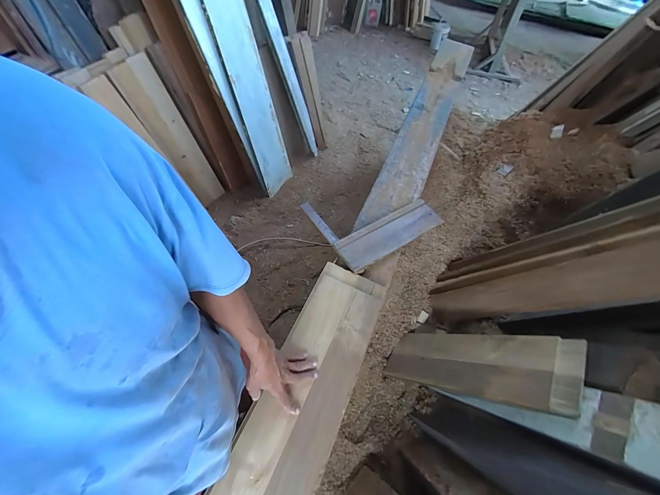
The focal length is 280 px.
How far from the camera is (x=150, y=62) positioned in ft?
4.173

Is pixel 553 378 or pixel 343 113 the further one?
pixel 343 113

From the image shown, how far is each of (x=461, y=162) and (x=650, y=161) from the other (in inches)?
26.23

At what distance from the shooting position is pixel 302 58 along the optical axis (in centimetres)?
168.0

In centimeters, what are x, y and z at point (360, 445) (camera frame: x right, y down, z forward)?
(10.7, 70.9, 101.6)

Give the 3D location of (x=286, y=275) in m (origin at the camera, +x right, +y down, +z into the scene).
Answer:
(-0.231, 0.150, 1.507)

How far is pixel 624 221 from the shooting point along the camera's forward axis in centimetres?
72.0

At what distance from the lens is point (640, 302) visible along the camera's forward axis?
2.412 feet

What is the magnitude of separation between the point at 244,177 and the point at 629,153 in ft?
5.729

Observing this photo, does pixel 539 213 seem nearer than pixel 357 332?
No

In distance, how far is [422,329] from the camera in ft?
3.763

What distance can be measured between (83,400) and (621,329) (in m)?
1.215

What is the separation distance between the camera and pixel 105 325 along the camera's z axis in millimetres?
212

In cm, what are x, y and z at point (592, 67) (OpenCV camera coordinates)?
(126.8, -87.0, 137.4)

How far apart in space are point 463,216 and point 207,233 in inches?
48.71

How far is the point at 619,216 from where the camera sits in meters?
0.741

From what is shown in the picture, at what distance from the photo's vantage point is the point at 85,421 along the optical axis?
0.218 metres

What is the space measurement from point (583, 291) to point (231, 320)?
82.9cm

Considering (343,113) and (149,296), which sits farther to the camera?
(343,113)

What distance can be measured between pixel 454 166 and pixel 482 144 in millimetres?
163

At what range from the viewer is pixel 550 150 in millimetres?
1286

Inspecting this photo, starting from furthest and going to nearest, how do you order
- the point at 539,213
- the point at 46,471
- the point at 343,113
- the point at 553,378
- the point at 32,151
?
1. the point at 343,113
2. the point at 539,213
3. the point at 553,378
4. the point at 46,471
5. the point at 32,151

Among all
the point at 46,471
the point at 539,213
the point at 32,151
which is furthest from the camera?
the point at 539,213
